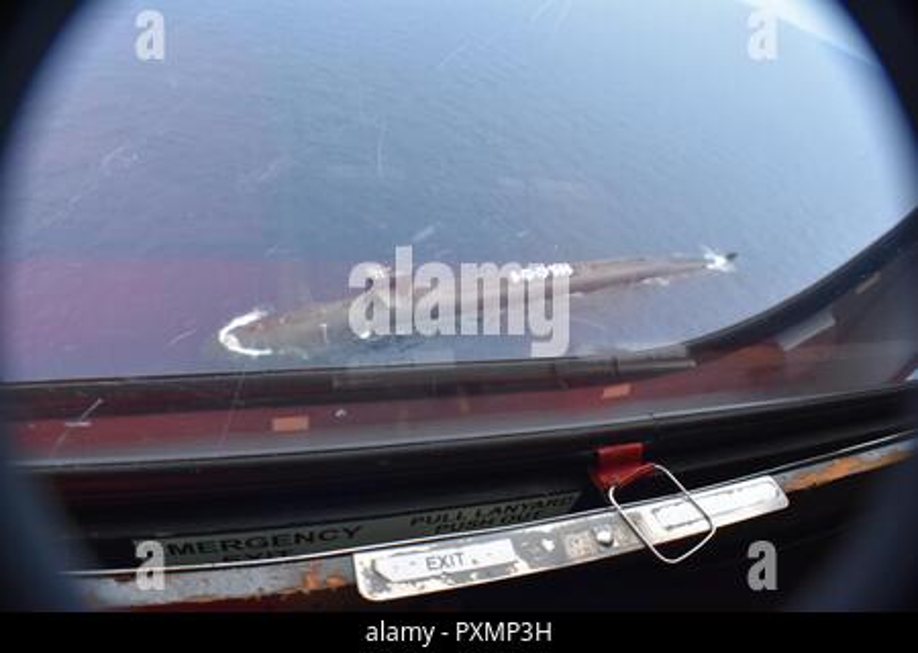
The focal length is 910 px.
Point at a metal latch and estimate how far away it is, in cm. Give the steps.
Pixel: (562, 539)
Edge pixels: (358, 580), (786, 498)
Size in pixels = sqrt((786 - 358)**2 + (580 - 498)**2) = 436 px
Physical size ~ 22.0 cm
Distance from the camera = focal length * physical size / size in pixels = 910 * 22.0 / 436 = 45.9 cm
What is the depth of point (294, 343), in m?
0.482
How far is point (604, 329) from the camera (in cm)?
53.0
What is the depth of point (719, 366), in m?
0.545
